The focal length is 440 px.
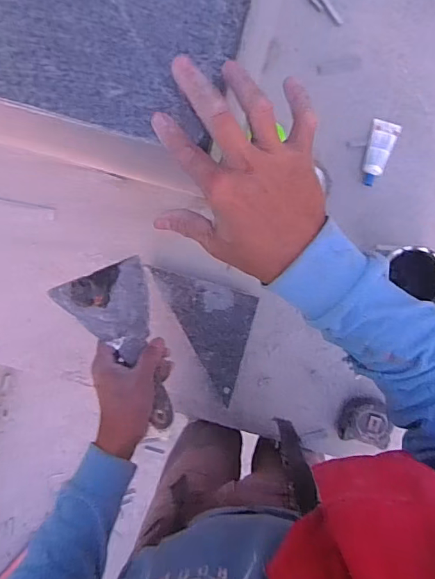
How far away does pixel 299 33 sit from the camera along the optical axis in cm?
75.0

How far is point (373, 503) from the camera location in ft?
0.860

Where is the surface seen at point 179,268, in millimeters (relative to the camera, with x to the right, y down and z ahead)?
(-68, -38, 792)

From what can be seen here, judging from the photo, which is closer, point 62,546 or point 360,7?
point 62,546

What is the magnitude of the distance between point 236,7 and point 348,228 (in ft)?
1.688

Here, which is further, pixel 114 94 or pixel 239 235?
pixel 114 94

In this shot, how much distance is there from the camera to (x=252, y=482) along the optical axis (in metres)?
0.649

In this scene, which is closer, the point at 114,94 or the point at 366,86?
the point at 114,94

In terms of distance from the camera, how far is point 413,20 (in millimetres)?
738

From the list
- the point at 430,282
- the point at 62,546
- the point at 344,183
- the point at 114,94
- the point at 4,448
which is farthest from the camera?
the point at 4,448

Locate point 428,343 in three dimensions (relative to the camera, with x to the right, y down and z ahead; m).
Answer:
(0.153, 0.039, 0.321)

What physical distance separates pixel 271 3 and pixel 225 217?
2.015 ft

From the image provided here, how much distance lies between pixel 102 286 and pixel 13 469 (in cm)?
138.8

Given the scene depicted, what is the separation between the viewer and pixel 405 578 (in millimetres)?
220

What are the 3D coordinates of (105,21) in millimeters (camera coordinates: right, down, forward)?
(-86, -206, 339)

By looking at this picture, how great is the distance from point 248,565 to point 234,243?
0.781ft

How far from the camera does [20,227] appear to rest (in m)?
0.807

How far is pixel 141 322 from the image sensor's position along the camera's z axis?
517 mm

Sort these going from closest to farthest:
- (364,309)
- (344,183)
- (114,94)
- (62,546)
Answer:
(364,309)
(114,94)
(62,546)
(344,183)

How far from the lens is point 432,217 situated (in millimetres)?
778

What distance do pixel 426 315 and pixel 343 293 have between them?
0.073 meters

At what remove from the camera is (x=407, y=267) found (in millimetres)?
714

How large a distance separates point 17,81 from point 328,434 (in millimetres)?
724
